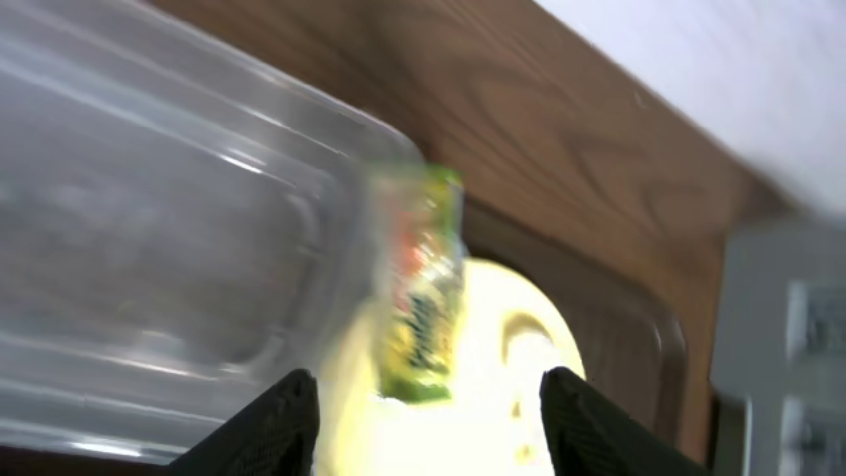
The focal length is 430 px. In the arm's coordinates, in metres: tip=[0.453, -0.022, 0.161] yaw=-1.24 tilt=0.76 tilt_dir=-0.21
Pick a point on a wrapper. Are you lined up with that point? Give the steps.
Wrapper: pixel (422, 286)
Spot straight below the gripper: (294, 343)
Gap right in the image ≈ 0.064 m
Gap up in the image ≈ 0.032 m
Image right, in the arm's axes = (cos(yaw), sin(yaw)) = (cos(-1.24), sin(-1.24)) = (0.325, -0.946)
Image up, in the arm's axes = (-sin(yaw), cos(yaw)) = (0.946, 0.325)
Move = gap right × image right + gap up × image up = 0.064 × (0.325, -0.946) + 0.032 × (0.946, 0.325) = (0.051, -0.050) m
New position = tip + move = (0.453, -0.022) + (0.051, -0.050) = (0.504, -0.072) m
Length of the move = √(0.051² + (-0.050)²) = 0.071 m
Lined up (within 0.02 m)? 0.071 ≥ 0.02, so no
